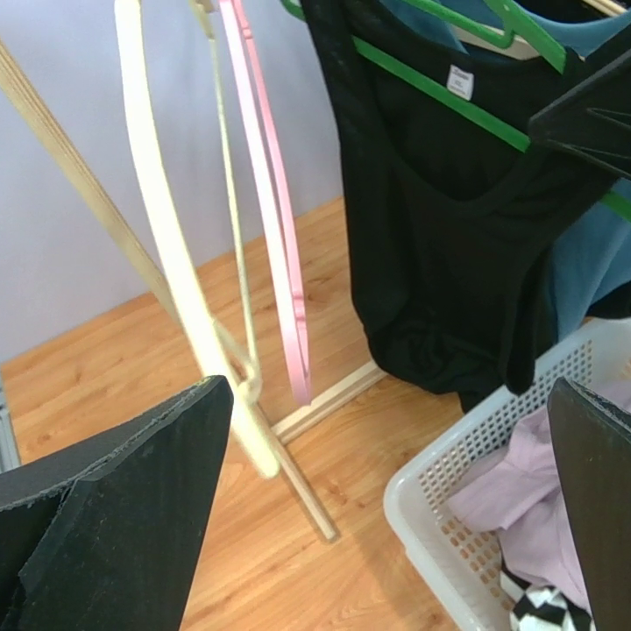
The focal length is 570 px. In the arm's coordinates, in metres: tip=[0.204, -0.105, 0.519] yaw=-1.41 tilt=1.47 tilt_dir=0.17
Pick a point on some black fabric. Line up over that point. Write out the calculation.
Black fabric: at (460, 204)
Where the gripper would land: (443, 623)
Gap right in the picture ≈ 0.033 m
Gap up in the picture ≈ 0.280 m
Picture right, in the arm's axes = (cos(yaw), sin(yaw)) = (cos(-1.41), sin(-1.41)) = (0.160, -0.987)
Picture up, in the arm's axes = (-sin(yaw), cos(yaw)) = (0.987, 0.160)
Move = gap right × picture right + gap up × picture up = 0.033 × (0.160, -0.987) + 0.280 × (0.987, 0.160) = (0.282, 0.012) m
Target = tip + move = (0.204, -0.105) + (0.282, 0.012) = (0.486, -0.093) m
Length of the move = √(0.282² + 0.012²) = 0.282 m
Lined up already (within 0.02 m)? 0.282 ≥ 0.02, so no
